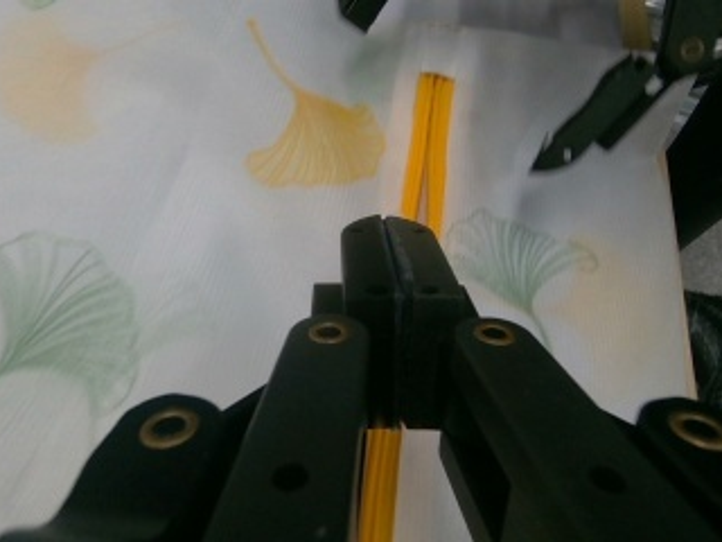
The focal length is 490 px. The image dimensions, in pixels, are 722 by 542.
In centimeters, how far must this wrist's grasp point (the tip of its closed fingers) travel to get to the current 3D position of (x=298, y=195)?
6.1

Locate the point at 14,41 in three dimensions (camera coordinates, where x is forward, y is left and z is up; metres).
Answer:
(0.159, 0.115, 0.076)

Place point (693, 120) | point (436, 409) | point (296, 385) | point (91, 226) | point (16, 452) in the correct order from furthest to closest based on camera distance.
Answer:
point (693, 120)
point (91, 226)
point (16, 452)
point (436, 409)
point (296, 385)

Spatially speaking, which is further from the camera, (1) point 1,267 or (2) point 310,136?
(2) point 310,136

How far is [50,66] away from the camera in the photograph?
15.9 cm

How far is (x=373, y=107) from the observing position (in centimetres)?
18.1

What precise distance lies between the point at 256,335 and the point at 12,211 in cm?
7.9

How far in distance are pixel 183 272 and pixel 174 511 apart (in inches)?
4.00

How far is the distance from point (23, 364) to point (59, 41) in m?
0.112

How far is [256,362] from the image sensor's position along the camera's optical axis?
5.24 inches

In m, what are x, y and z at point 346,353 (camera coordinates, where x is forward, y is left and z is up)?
(0.068, 0.002, -0.011)

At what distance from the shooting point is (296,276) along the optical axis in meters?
0.146

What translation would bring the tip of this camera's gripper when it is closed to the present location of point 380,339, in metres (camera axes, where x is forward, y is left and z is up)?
(-0.031, 0.004, -0.009)

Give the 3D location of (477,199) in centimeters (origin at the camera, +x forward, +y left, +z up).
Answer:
(17.2, -4.0, 2.5)

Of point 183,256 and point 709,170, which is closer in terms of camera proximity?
point 183,256

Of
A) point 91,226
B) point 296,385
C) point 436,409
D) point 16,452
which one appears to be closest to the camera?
point 296,385

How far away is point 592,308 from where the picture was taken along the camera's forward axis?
163 millimetres

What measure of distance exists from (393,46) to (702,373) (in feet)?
0.750

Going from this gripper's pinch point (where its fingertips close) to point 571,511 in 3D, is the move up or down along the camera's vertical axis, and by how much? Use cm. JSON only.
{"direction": "down", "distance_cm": 2.0}

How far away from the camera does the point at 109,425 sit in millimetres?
119

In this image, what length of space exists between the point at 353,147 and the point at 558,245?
0.079 metres

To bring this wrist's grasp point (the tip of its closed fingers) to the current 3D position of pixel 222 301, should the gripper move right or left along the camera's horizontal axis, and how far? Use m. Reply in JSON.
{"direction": "left", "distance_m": 0.047}

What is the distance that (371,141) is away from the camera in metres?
0.174

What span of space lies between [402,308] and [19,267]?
0.113m

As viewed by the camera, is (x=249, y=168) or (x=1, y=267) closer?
(x=1, y=267)

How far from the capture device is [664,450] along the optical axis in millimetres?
55

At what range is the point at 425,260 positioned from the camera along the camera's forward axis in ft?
0.289
